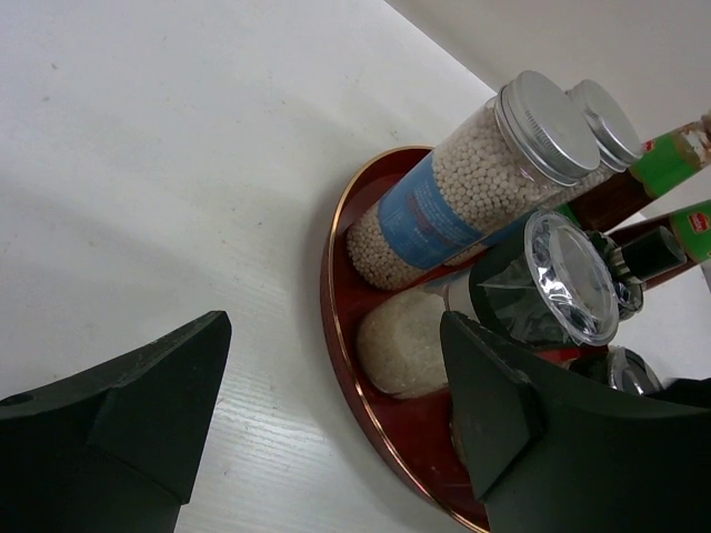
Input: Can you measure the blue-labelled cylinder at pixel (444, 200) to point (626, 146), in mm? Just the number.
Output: 109
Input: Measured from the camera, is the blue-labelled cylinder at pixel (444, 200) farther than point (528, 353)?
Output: yes
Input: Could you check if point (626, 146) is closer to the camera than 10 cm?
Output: no
